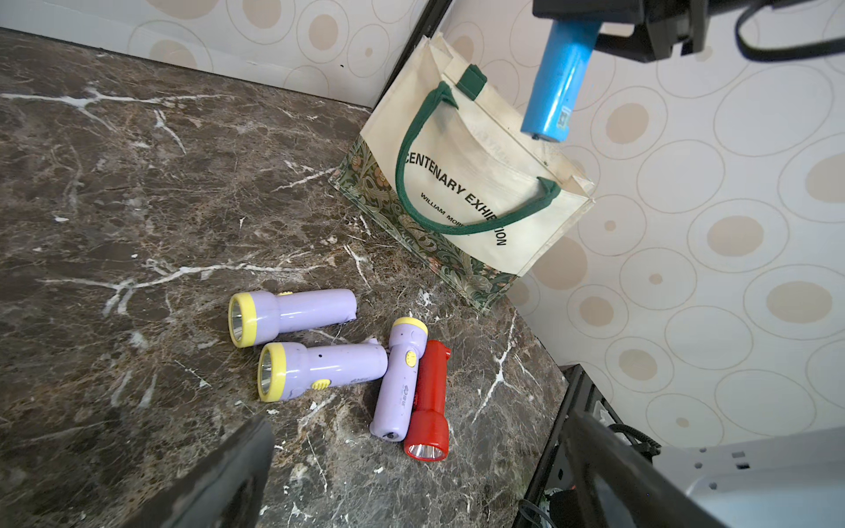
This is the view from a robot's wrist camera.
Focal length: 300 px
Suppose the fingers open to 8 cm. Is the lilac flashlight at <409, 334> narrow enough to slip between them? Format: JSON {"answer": true}
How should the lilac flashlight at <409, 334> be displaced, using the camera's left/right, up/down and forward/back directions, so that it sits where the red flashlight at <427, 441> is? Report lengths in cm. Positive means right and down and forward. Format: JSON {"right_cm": 1.9, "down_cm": 8.4, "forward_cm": -5.7}
